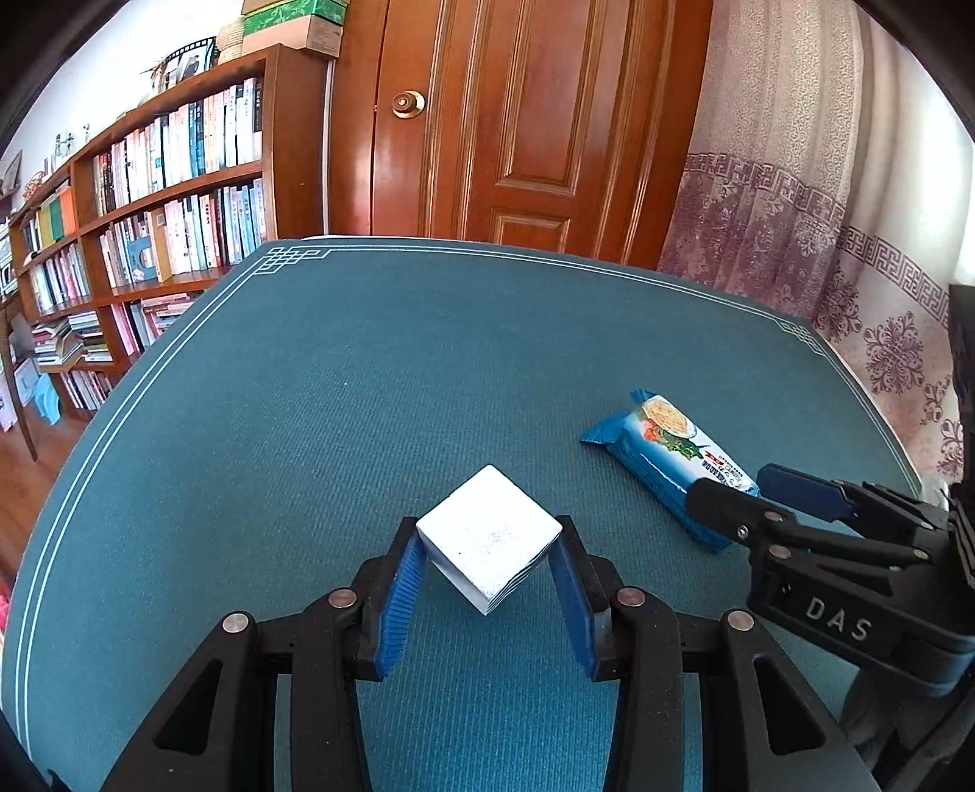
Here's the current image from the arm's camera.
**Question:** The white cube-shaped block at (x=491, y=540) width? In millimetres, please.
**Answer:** Approximately 31 millimetres.

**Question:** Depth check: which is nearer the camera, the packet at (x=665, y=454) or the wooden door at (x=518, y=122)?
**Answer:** The packet is closer.

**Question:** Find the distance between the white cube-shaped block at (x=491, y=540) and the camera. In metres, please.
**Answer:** Close to 0.099 metres.

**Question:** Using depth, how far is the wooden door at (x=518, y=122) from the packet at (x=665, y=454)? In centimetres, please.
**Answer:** Just about 82.4 centimetres.

